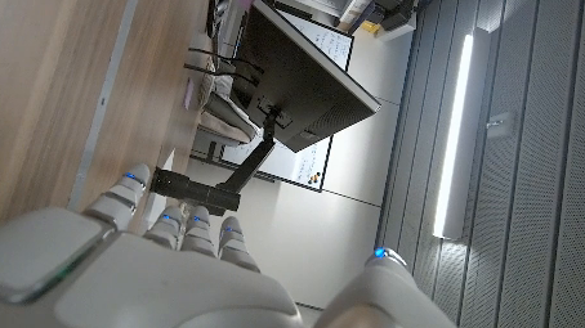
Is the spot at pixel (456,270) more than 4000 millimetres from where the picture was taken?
Nope.

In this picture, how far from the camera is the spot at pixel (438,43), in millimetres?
2434 millimetres, roughly.

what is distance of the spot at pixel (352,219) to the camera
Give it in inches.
Maybe 95.4 inches.

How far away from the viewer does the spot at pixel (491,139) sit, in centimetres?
Close to 177.2 centimetres.

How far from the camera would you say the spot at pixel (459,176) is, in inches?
I'd say 71.5 inches.

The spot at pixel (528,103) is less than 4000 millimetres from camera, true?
Yep.

